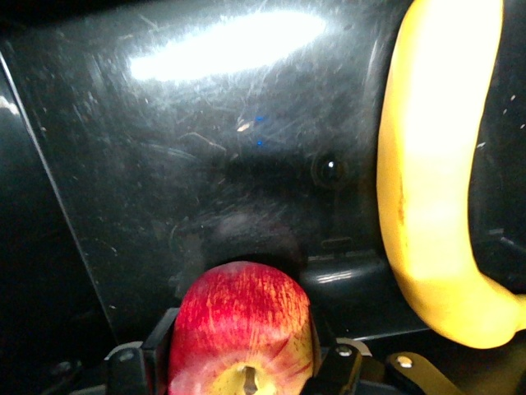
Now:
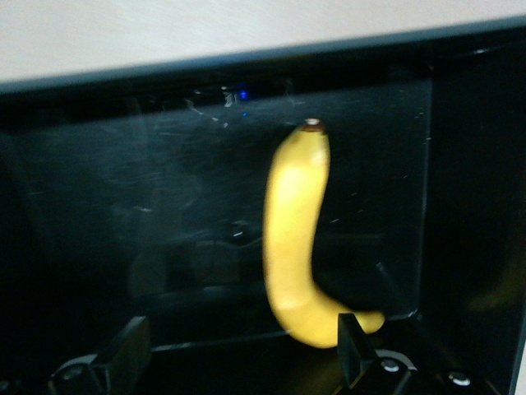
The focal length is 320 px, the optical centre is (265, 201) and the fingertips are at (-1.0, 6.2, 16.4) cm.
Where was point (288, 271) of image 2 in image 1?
[440, 210]
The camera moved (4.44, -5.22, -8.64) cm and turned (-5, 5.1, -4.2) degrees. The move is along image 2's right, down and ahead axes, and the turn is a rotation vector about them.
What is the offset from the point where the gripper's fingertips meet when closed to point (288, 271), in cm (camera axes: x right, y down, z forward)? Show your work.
Match in image 1: (440, 210)
Lens distortion: small
With the camera's turn undone = (440, 210) rotated by (5, -5.1, 4.2) degrees = (405, 194)
Parallax in x = 405 - 288 = 117 px
Pixels from centre = 405 - 265 = 140 px
Depth = (focal length · move right - pixels from centre · move ahead) / parallax = (320 · 4.44 - 140 · (-8.64)) / 117 = (1420.8 - (-1209.6)) / 117 = 2630.4 / 117 = 22.5 cm
Right of the camera = (x - centre x) · depth / focal length = (288 - 265) · 22.5 / 320 = 1.6 cm
Down from the camera = (y - centre y) · depth / focal length = (271 - 201) · 22.5 / 320 = 4.9 cm
Offset = (right, down, depth) - fingertips = (1.6, 4.9, 22.5) - (-1.0, 6.2, 16.4) = (2.6, -1.3, 6.1) cm
Between the fingers? no
